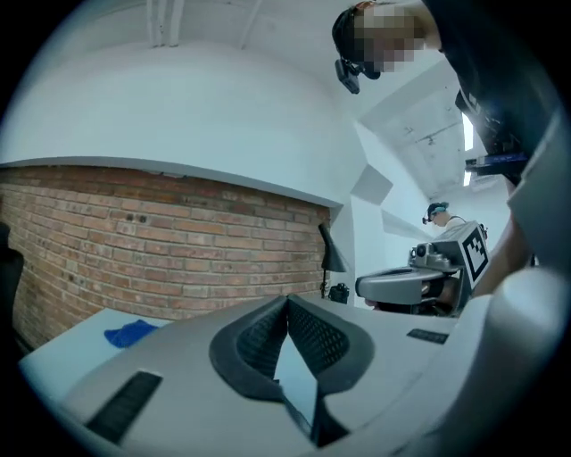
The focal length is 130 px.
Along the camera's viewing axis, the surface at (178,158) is 426 mm out.
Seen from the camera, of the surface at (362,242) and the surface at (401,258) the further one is the surface at (401,258).
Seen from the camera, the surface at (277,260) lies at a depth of 707 mm.
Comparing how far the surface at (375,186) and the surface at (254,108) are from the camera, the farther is the surface at (375,186).
